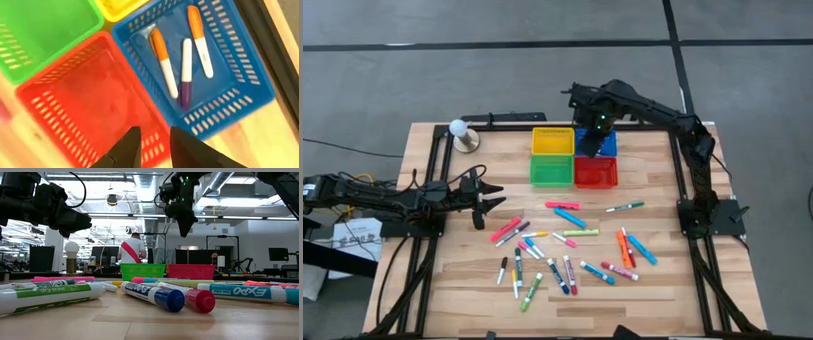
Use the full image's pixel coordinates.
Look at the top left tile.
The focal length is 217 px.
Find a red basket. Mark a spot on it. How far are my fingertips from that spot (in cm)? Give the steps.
Where the fingertips would meet: pixel (155, 133), depth ≈ 10.9 cm
Red basket: pixel (98, 98), depth ≈ 27.8 cm
Ahead = object depth - fingertip depth = 27.8 - 10.9 = 16.9 cm
Right of the fingertips ≈ -5.7 cm
Down from the fingertips ≈ -1.5 cm
Straight-line distance = √(ahead² + right² + down²) = √(16.9² + (-5.7)² + (-1.5)²) = 17.9 cm
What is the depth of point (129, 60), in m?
0.213
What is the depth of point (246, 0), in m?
0.242
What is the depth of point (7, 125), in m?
0.283
